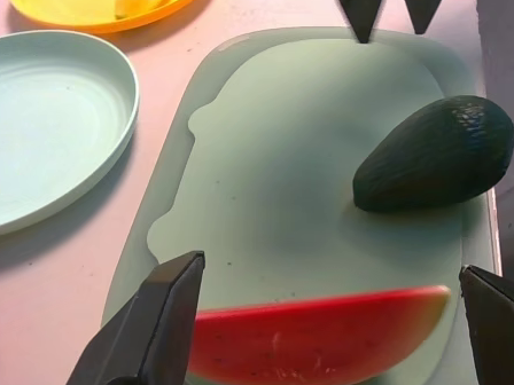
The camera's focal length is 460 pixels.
[request] The yellow plate at (69,1) doesn't move. Which way, right or left, does the avocado need to travel in the image to reach it?
[reply] Left.
[request] Moving the yellow plate at (69,1) toward the watermelon wedge: is that a move to the left or to the right in this view?
[reply] Right.
[request] Is the avocado too wide for the robot's fingers, which open to 7.6 centimeters?
[reply] No.
[request] Where is the avocado vertically in the frame compared to the watermelon wedge, up or down?
[reply] Up.
